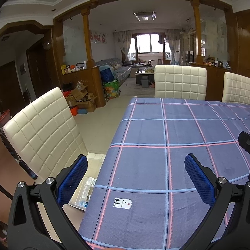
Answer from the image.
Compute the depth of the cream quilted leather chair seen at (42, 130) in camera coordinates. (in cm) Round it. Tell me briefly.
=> Roughly 46 centimetres.
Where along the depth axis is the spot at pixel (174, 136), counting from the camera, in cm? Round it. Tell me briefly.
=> Roughly 41 centimetres.
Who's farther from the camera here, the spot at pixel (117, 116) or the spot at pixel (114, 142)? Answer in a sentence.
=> That's the spot at pixel (117, 116).
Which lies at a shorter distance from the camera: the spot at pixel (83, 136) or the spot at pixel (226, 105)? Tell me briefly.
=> The spot at pixel (226, 105), by the look of it.
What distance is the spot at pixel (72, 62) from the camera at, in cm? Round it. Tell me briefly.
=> About 222 centimetres.
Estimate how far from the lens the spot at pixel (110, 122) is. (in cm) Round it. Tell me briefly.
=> 199 centimetres, roughly.
